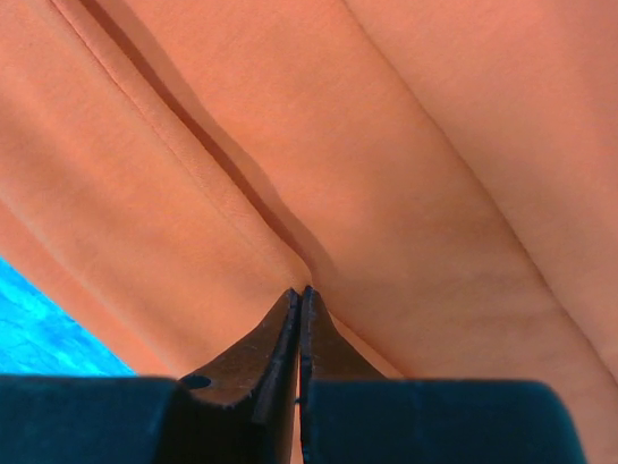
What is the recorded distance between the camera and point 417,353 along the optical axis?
0.162m

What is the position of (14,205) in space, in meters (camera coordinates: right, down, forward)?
(-0.098, -0.009, 0.149)

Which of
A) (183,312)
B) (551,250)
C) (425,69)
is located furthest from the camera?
(183,312)

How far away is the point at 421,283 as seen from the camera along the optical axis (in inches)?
5.92

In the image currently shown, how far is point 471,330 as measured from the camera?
0.157m

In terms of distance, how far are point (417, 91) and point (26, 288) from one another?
6.37 inches

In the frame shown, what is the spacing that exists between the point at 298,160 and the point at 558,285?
95 millimetres

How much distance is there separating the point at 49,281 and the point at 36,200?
0.037 m

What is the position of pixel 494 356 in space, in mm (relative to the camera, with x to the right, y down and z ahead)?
(68, 46, 161)

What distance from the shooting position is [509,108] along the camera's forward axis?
121 millimetres

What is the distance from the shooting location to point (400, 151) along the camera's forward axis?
13.2 centimetres

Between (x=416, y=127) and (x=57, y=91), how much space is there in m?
0.105

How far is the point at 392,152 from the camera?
132mm

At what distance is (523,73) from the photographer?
117 millimetres

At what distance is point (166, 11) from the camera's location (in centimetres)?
12.0

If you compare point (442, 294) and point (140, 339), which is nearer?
point (442, 294)

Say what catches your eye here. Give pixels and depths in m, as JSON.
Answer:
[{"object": "orange cloth", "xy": [457, 144], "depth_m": 0.128}]

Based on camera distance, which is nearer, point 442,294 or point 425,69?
point 425,69
